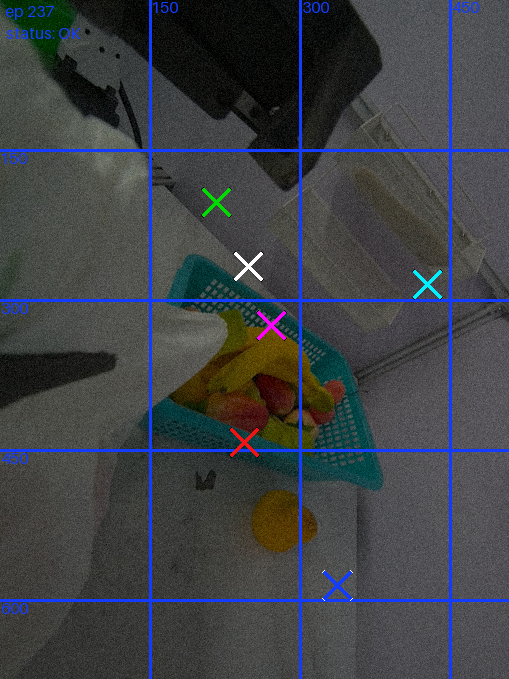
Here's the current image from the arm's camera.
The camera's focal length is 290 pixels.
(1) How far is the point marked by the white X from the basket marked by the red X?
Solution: About 23.7 inches.
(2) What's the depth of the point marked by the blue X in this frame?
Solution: About 14.9 inches.
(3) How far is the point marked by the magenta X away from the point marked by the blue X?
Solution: About 15.3 inches.
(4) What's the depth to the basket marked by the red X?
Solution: About 10.9 inches.
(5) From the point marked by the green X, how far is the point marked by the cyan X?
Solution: About 21.0 inches.
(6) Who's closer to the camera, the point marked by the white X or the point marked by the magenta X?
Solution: The point marked by the magenta X.
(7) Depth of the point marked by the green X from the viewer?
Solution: About 29.1 inches.
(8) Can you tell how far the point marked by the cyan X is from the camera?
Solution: About 27.2 inches.
